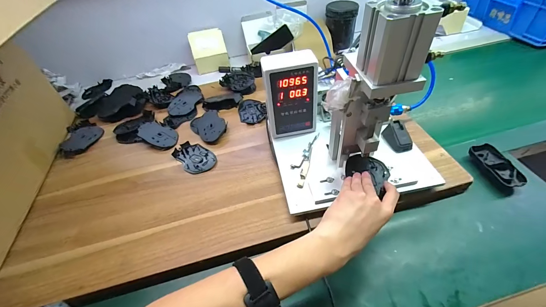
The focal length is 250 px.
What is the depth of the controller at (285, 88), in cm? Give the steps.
Endpoints: (290, 52), (290, 136)
Physical span ≈ 18.7 cm
Apparent span = 136 - 52 = 84 px
Distance from the camera = focal length · physical span / apparent span = 250 · 18.7 / 84 = 55.7 cm
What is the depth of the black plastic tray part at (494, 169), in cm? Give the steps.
Endpoints: (470, 146), (514, 191)
Physical span ≈ 13.2 cm
Apparent span = √((514 - 470)² + (191 - 146)²) = 63 px
Distance from the camera = focal length · physical span / apparent span = 250 · 13.2 / 63 = 52.4 cm
